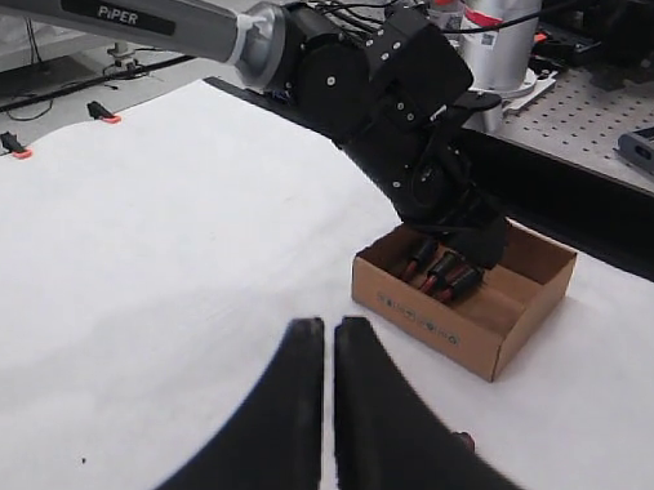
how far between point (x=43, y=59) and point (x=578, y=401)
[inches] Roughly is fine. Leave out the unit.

99

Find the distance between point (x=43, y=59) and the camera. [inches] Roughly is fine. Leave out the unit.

97

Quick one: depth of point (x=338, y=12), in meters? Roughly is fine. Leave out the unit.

1.01

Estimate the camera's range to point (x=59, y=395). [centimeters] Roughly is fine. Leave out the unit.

51

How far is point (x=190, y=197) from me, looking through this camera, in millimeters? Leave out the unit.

711

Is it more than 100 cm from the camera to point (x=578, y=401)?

no

